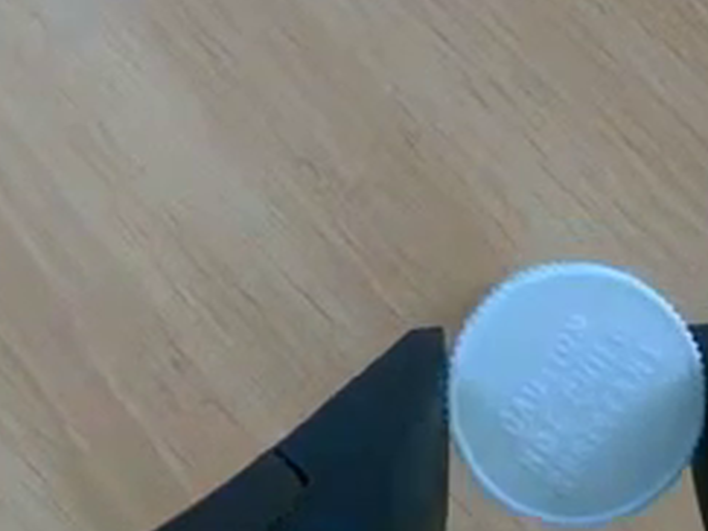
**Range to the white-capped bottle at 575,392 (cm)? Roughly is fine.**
9 centimeters

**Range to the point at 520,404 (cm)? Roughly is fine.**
9 centimeters

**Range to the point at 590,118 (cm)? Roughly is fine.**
15 centimeters

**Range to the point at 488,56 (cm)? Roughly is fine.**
15 centimeters

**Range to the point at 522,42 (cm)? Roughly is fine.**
15 centimeters

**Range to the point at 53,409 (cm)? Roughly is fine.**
16 centimeters

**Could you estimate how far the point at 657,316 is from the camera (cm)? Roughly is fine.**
9 centimeters

